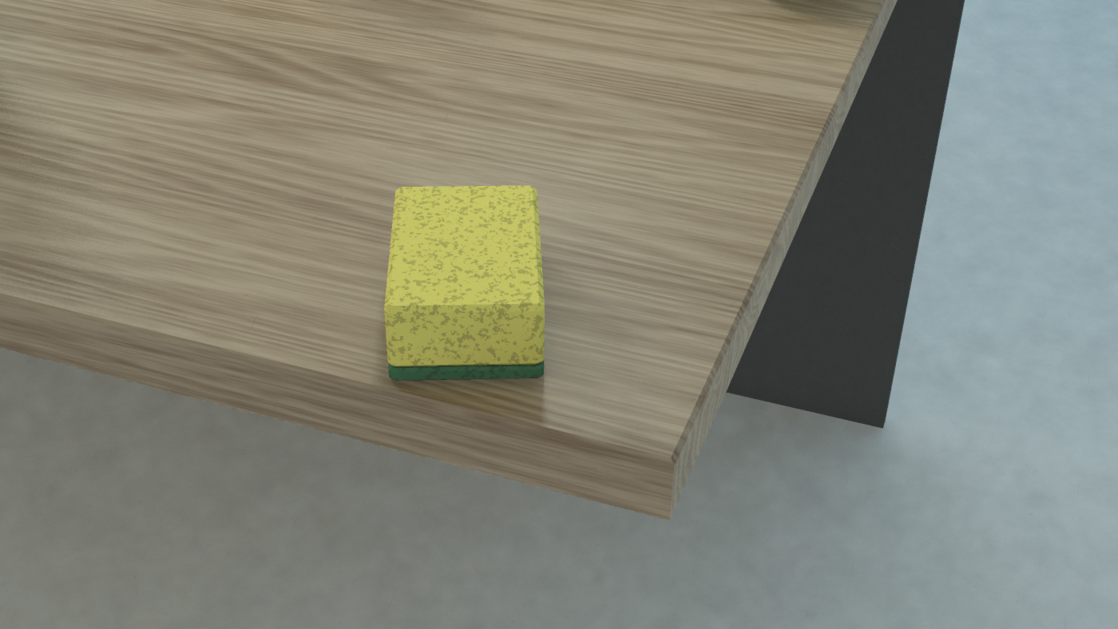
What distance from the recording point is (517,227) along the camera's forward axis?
1.870ft

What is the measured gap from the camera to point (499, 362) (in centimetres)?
53.9

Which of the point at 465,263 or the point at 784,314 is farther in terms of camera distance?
the point at 784,314

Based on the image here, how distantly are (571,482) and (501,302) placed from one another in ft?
0.24

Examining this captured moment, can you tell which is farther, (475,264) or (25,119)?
(25,119)

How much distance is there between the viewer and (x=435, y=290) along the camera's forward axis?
53.2 centimetres

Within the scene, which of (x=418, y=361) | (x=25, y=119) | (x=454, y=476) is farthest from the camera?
(x=454, y=476)

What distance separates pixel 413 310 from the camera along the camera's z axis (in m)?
0.52

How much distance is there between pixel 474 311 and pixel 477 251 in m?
0.04

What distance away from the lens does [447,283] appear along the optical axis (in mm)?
536

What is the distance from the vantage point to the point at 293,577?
1.62m

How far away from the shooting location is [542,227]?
25.00 inches

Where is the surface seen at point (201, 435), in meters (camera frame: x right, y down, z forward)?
(-0.456, 0.155, 1.819)

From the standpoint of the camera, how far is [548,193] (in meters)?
0.66

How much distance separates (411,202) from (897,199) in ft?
3.86

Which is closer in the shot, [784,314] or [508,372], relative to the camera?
[508,372]

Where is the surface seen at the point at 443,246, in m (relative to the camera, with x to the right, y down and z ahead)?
(-0.045, -0.027, 0.558)

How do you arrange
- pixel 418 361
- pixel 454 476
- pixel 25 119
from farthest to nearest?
1. pixel 454 476
2. pixel 25 119
3. pixel 418 361

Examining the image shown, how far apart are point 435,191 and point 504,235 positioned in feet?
0.15

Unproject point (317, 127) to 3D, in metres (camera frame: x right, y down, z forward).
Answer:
(-0.120, -0.093, 0.710)

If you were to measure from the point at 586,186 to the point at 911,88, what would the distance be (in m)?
1.01

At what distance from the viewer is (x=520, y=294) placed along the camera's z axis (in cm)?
53.1

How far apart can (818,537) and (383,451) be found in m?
0.55
